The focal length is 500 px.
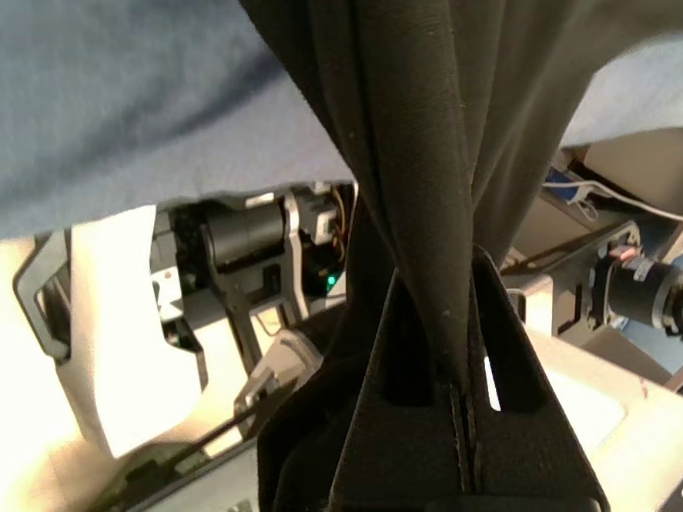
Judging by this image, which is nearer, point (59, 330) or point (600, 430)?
point (600, 430)

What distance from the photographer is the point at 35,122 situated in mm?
178

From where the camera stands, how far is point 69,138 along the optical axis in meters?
0.189

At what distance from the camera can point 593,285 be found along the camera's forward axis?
2.021ft

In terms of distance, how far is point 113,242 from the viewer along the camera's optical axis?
2.115 ft

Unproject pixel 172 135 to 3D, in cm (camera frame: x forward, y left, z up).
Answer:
(20.9, 6.6, 4.8)

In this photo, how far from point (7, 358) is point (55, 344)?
0.258ft

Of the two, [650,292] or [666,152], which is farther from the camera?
[666,152]

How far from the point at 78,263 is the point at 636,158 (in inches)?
52.58

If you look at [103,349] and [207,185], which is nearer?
[207,185]

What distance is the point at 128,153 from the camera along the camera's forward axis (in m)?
0.206

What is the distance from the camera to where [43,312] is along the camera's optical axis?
68.0cm

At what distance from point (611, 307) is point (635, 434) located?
361 millimetres

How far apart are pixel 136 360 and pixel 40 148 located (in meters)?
0.622

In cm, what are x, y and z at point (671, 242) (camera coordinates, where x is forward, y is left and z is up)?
(132.5, -93.8, 4.1)

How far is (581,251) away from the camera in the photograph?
0.588 m

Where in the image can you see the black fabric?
[413, 141]

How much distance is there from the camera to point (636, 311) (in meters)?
0.572
